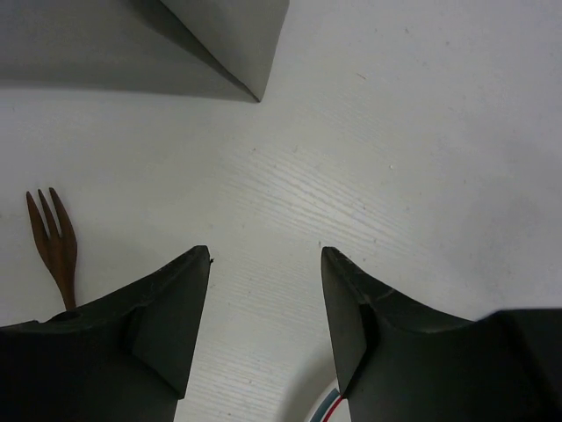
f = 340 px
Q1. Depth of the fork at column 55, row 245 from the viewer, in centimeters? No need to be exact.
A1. around 23 cm

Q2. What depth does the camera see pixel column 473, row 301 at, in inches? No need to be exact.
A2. around 12 in

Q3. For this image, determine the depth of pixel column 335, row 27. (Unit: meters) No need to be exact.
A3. around 0.28 m

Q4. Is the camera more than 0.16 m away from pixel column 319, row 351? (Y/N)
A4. Y

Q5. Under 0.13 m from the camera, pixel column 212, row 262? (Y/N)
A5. N

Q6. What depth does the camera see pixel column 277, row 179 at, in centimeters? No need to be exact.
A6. around 27 cm

